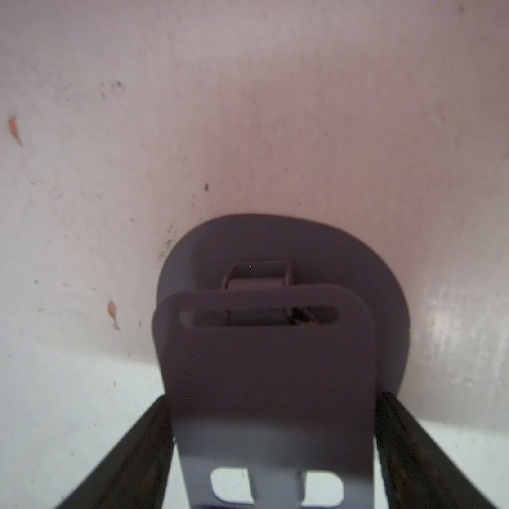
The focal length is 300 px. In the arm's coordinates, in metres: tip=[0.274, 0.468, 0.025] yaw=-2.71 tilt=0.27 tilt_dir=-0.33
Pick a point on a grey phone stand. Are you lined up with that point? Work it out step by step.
Grey phone stand: at (267, 366)
Going straight down, the gripper lands at: (280, 411)
Offset right in the image ~ -0.002 m
Offset up in the image ~ 0.022 m
Image right, in the arm's axes = (cos(yaw), sin(yaw)) = (cos(-2.71), sin(-2.71)) = (-0.908, -0.418)
Image up, in the arm's axes = (-sin(yaw), cos(yaw)) = (0.418, -0.908)
Move = offset right * image right + offset up * image up = -0.002 * (-0.908, -0.418) + 0.022 * (0.418, -0.908) = (0.011, -0.019) m
Target = tip + move = (0.274, 0.468) + (0.011, -0.019) = (0.285, 0.449) m
Distance to move = sqrt(0.011**2 + (-0.019)**2) = 0.022 m
Lined up (within 0.02 m)? 0.022 >= 0.02, so no
